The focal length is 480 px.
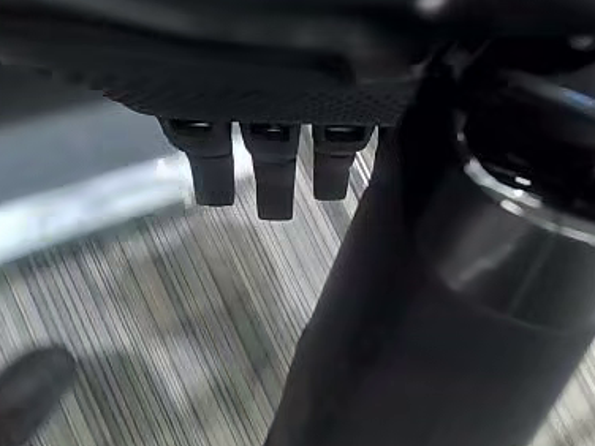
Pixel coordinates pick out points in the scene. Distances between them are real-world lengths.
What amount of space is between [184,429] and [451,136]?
0.629m

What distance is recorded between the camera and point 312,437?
7.6cm

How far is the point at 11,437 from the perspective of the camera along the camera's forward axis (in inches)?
20.81

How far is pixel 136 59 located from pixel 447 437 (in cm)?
6.6

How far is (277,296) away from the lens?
68.3cm

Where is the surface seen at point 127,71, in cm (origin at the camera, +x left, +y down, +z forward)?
(2.3, -2.0, 6.4)

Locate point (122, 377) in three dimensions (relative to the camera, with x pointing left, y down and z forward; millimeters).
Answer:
(212, 187, 597)

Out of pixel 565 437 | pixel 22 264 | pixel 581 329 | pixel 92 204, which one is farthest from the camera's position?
pixel 565 437

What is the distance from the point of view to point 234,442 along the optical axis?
0.619 m

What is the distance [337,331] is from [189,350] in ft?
1.951

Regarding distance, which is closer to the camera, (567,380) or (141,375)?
(567,380)

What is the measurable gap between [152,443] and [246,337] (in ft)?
0.536

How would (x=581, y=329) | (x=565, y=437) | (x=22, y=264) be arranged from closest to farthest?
1. (x=581, y=329)
2. (x=22, y=264)
3. (x=565, y=437)

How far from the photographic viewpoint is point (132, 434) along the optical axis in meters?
0.587

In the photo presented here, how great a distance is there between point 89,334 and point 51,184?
0.693 ft

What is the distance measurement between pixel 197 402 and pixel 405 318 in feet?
2.005

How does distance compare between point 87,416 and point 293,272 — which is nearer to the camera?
point 87,416

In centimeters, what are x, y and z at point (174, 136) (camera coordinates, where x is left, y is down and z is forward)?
(2.9, -2.0, 11.2)

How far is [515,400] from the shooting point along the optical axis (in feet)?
0.207

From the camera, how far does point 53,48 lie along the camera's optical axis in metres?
0.059

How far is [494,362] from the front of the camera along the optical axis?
60 millimetres

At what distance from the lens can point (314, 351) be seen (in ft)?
0.250

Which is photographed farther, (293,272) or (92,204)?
(293,272)
